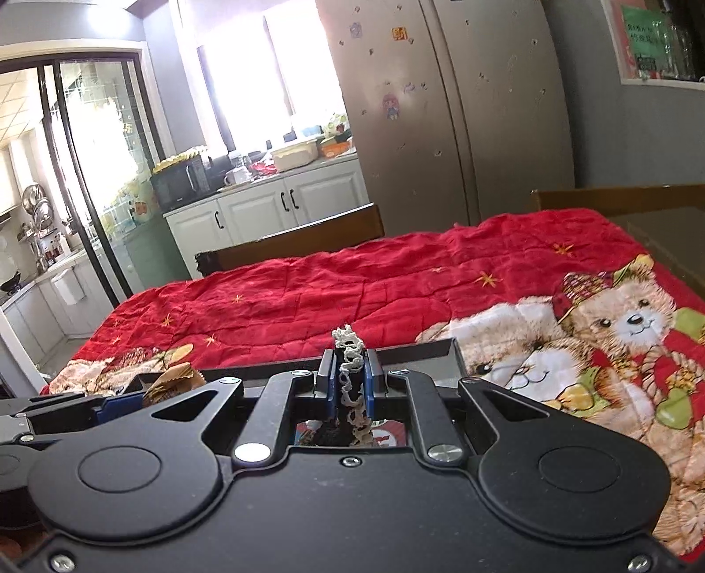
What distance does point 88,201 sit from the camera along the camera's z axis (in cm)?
138.1

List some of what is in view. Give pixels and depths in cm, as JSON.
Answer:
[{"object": "packet", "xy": [174, 381], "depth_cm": 15.5}]

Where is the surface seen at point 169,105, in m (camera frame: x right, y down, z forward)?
(-1.334, -1.270, 1.913)

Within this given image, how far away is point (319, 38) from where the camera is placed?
66.12 inches

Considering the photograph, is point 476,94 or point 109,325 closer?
point 109,325

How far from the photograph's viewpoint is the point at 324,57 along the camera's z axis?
1743 millimetres

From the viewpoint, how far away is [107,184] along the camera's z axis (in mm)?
1599

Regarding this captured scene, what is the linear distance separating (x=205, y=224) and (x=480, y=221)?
1.56m

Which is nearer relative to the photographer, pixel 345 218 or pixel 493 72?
pixel 345 218

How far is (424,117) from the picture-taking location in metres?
1.13

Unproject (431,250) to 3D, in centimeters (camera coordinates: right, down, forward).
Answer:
(11.4, -3.8, 45.2)

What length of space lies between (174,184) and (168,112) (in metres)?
0.68

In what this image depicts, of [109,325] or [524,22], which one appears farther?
[524,22]

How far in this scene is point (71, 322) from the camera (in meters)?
2.42

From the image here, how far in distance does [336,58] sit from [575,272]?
1168 millimetres

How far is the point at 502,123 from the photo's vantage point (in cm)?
108.5

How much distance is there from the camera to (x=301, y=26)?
5.418ft

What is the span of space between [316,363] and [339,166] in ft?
4.98
